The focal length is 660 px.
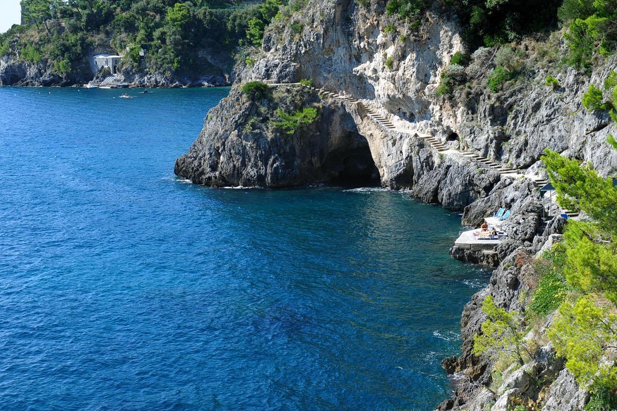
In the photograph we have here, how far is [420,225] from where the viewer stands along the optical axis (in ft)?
174

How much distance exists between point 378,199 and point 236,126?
1779 centimetres

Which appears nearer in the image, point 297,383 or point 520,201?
point 297,383

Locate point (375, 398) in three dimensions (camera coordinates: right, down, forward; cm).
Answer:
(305, 876, 3021)

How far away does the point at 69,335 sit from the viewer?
3837cm

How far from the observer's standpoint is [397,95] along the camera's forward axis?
64251 millimetres

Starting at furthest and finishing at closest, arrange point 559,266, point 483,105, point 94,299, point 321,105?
point 321,105
point 483,105
point 94,299
point 559,266

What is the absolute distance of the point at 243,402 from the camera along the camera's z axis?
101 ft

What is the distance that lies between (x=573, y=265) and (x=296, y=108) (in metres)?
51.0

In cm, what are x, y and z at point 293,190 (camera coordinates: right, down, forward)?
(-150, -155, 6740)

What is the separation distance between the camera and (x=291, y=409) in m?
30.0

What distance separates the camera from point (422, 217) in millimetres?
55030

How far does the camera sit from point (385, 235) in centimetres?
5140

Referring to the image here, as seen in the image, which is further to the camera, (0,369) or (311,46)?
(311,46)

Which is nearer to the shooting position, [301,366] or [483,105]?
[301,366]

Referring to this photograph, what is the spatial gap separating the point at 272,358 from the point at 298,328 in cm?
336

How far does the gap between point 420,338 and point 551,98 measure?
87.6 ft

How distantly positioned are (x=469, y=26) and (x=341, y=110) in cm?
1640

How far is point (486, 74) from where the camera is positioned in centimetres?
5770

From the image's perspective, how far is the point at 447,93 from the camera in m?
59.6

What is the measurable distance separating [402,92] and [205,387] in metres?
39.7

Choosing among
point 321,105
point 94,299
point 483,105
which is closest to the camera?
point 94,299

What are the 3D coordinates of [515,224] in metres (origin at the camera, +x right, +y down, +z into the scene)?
(14.14, 1.34, 44.51)
